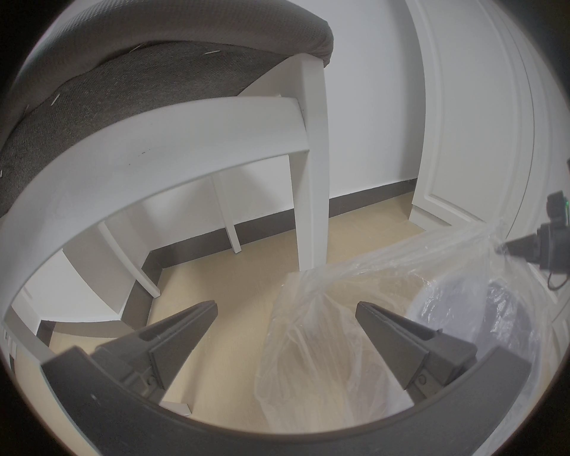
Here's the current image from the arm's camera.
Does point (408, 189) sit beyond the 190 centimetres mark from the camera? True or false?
false
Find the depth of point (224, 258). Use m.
0.528 metres
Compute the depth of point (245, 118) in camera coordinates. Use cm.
7.1 centimetres
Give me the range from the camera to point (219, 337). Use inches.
11.8 inches
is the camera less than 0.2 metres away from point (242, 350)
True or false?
false
